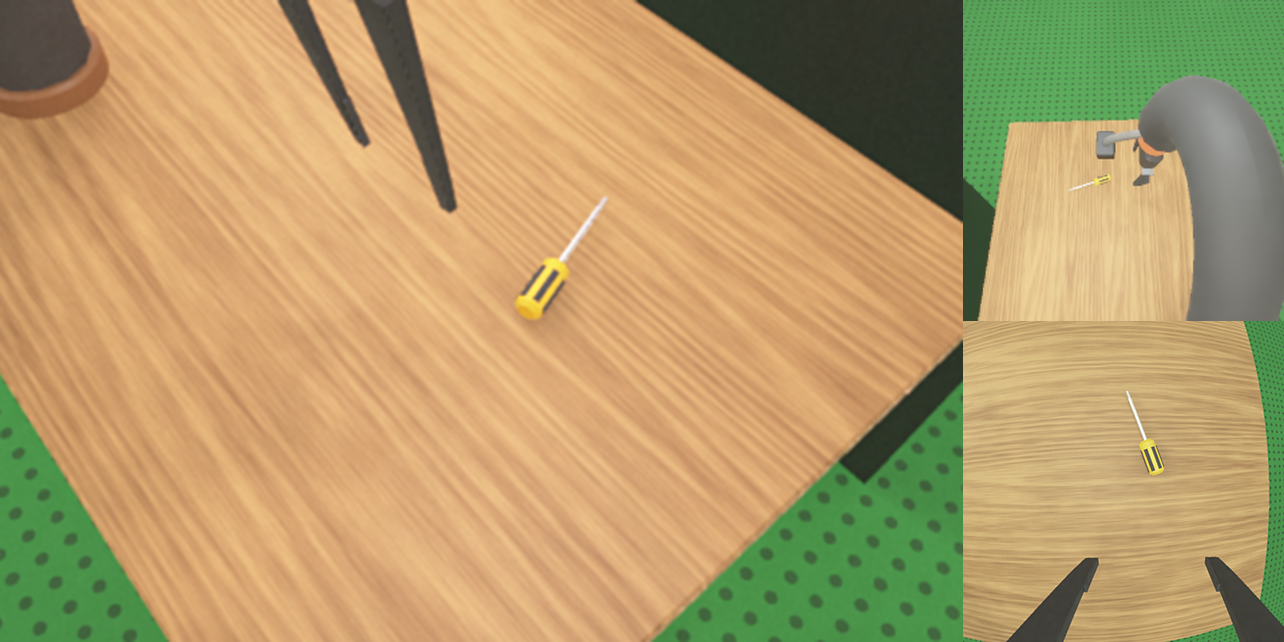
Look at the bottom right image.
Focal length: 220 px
In tool coordinates, the vertical delta from the gripper's pointing axis to the screwdriver is 6 centimetres up.
The fingertips would draw level with the screwdriver after a forward move of 13 centimetres.
